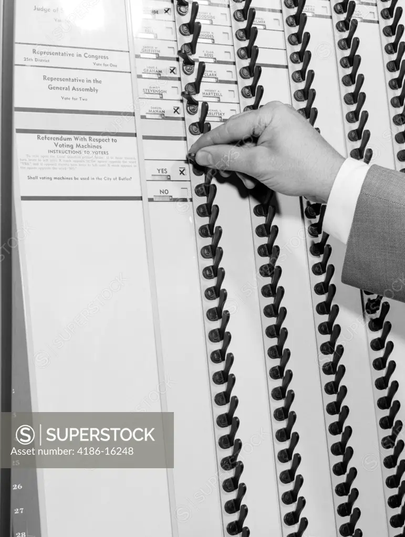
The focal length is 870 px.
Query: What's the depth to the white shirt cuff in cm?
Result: 77.7 cm.
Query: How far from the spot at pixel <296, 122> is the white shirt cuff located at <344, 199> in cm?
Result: 8.1 cm.
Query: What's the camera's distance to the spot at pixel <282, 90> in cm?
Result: 84.7 cm.
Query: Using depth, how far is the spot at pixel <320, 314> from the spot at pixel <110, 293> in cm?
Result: 20.6 cm.
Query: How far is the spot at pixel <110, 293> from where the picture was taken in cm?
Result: 77.8 cm.
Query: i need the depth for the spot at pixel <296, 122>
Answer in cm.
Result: 78.2 cm.
